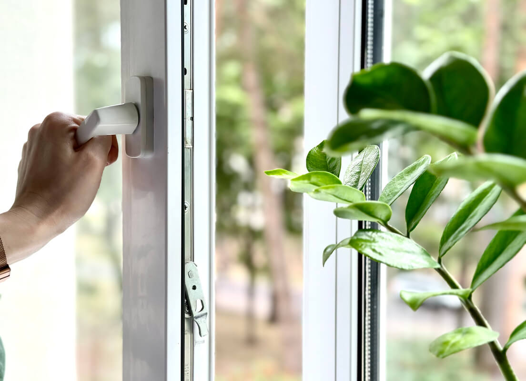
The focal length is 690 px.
what depth is the green leaf at pixel (425, 125) at
Measure in meters. Answer in JSON.
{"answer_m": 0.355}
What's the straight distance from the white window handle at pixel (126, 119) over to the metal latch at pixel (196, 297)? Measure in meters. Answer in JSON.
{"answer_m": 0.182}
The plant stem at pixel (476, 314) is how far from the camera? Measure in meters. Answer in JSON.
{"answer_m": 0.451}
farther from camera: the white window handle than the spot at (402, 77)? Answer in JSON.
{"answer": true}
